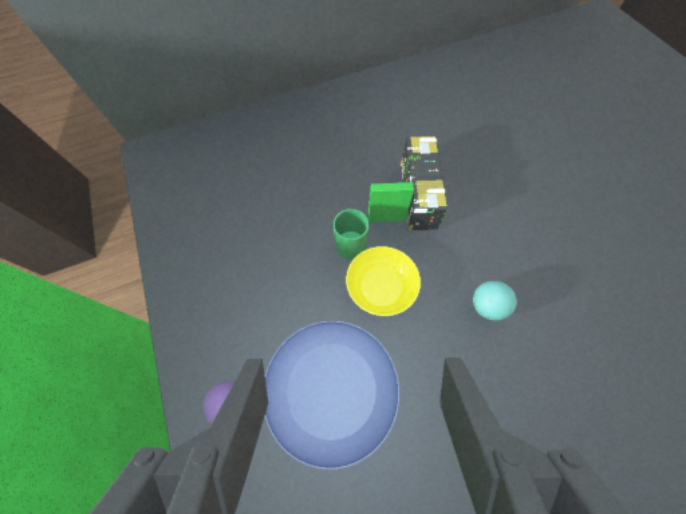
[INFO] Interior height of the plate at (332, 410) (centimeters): 1.4
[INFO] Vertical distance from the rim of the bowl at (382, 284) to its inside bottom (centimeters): 2.3
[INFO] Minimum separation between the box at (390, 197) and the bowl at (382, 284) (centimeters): 4.9
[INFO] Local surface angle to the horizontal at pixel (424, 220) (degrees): 90
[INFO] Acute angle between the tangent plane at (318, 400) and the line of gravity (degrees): 90
